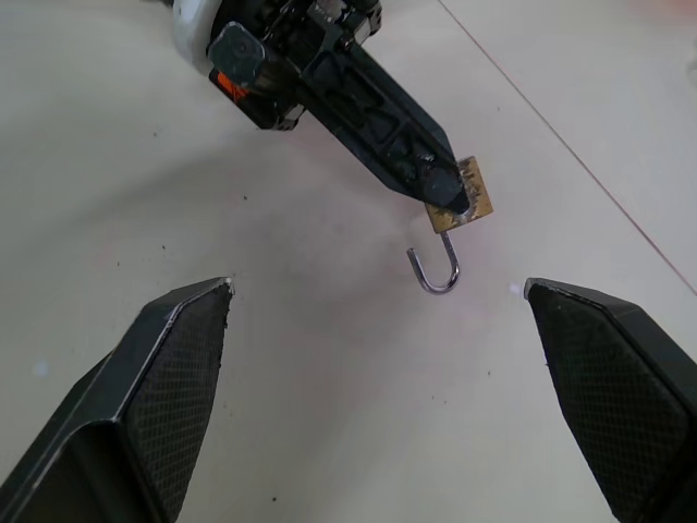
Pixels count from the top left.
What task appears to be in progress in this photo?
Robotic manipulation of a hooked object.
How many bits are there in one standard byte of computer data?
One standard byte contains eight bits.
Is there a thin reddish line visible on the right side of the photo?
Yes, a thin reddish line runs diagonally across the upper right of the surface.
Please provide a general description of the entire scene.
A black mechanical arm extends from the top of the view, with a yellowish-brown block and a shiny metal hook at its end. Two dark gripper fingers with textured inner faces enter from the lower left and lower right. Beneath them is a pale surface with scattered dark specks and a thin reddish line at the upper right.
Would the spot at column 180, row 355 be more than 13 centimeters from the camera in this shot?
Nope
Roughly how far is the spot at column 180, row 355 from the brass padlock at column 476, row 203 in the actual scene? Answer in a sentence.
A straight line from the spot at column 180, row 355 to the brass padlock at column 476, row 203 would be 12.9 centimeters long.
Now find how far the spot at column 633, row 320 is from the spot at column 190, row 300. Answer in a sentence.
The straight-line distance between the spot at column 190, row 300 and the spot at column 633, row 320 is 7.7 centimeters.
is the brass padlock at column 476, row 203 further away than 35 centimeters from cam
Nope
